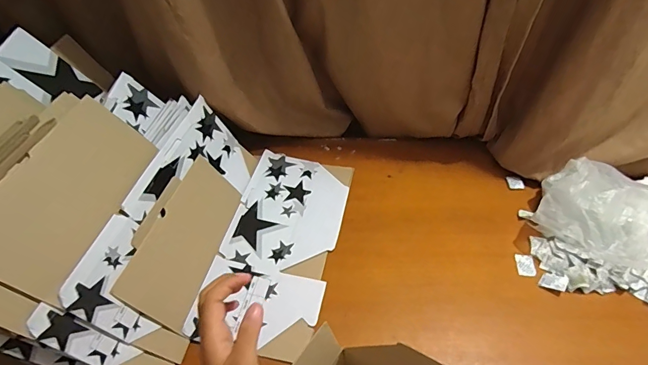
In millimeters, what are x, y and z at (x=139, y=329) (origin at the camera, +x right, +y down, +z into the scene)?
(-259, 208, 553)

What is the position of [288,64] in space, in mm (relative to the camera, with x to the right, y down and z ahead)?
(-71, -232, 789)

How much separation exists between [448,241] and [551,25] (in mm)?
401

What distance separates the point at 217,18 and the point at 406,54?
13.19 inches

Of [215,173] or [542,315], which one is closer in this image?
[542,315]

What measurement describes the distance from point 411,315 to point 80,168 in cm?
54.1

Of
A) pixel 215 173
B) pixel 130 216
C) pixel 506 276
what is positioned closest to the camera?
pixel 130 216

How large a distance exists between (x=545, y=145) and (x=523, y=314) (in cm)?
32.0

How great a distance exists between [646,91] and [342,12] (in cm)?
52.3

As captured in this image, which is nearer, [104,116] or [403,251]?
[104,116]

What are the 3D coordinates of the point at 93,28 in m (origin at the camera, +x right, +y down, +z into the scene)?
(-0.439, -0.292, 0.768)

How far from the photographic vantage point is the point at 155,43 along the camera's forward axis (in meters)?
0.727

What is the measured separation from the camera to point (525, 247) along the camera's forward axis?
705 mm

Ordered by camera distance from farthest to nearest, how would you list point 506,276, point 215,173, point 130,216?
point 215,173, point 506,276, point 130,216

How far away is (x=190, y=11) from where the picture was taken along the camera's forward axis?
2.100ft

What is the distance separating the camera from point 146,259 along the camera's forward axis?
0.580 meters

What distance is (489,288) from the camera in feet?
2.144

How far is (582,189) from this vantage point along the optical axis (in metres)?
0.639

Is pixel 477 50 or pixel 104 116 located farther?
pixel 477 50

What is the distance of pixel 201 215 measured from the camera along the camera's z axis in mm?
683

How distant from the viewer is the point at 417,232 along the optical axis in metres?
0.736

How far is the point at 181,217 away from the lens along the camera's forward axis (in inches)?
25.47

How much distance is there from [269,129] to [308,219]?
237 millimetres
